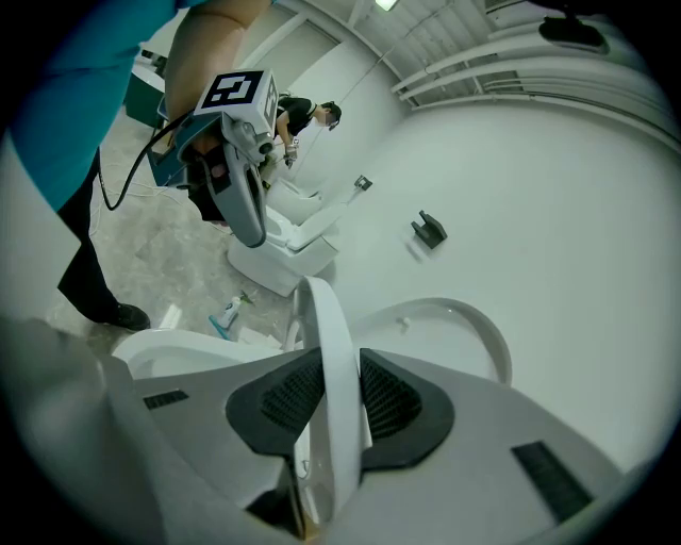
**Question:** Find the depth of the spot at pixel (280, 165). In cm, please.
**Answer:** Approximately 221.5 centimetres

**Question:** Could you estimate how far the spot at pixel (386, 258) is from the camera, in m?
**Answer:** Approximately 0.908 metres

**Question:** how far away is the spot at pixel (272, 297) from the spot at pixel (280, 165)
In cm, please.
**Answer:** Approximately 221.4 centimetres

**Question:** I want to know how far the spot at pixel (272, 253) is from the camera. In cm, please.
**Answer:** Approximately 98.6 centimetres

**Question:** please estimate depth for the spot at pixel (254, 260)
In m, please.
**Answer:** Approximately 1.046 metres

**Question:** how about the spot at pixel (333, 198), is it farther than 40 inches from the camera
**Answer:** Yep

